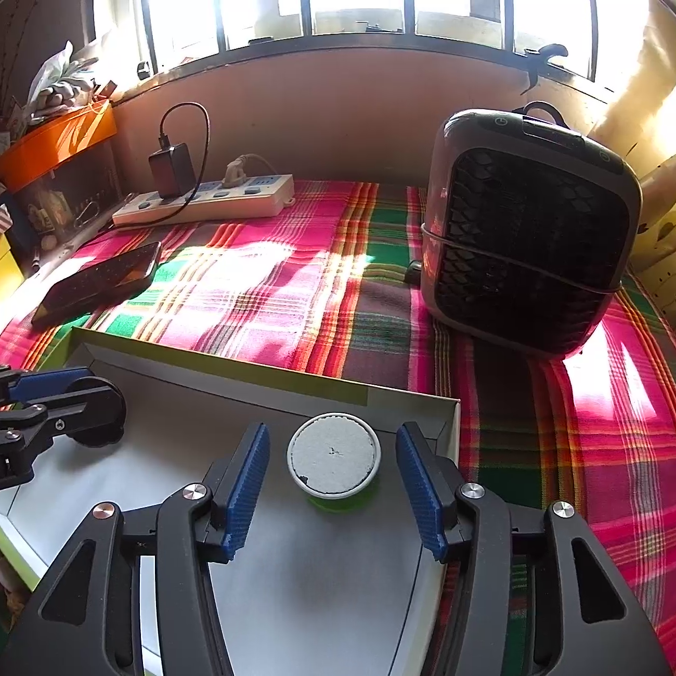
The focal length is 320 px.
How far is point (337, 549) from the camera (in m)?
0.114
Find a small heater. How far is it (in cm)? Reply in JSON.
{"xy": [530, 229], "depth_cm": 12.0}
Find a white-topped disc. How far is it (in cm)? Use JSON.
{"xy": [334, 462], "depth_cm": 10.9}
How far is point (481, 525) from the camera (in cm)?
6.2
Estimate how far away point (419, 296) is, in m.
0.217
